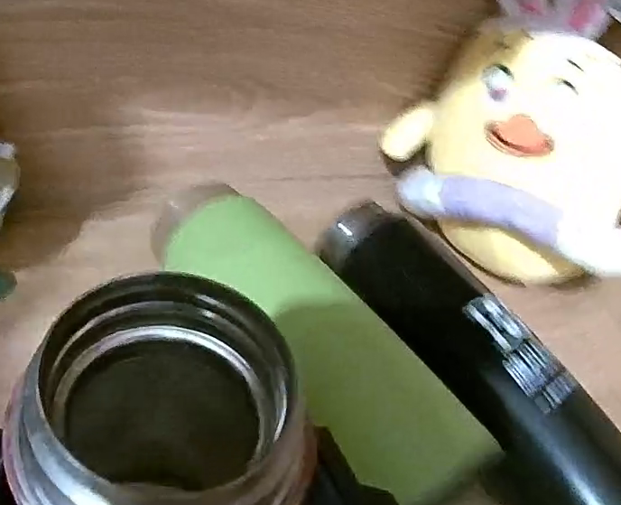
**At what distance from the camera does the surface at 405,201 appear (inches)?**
15.0 in

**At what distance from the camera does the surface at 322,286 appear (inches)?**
8.9 in

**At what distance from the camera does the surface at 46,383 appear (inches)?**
3.2 in

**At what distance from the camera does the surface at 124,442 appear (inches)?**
4.1 in

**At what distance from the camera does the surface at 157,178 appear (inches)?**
13.9 in

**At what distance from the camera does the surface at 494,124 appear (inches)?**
13.4 in

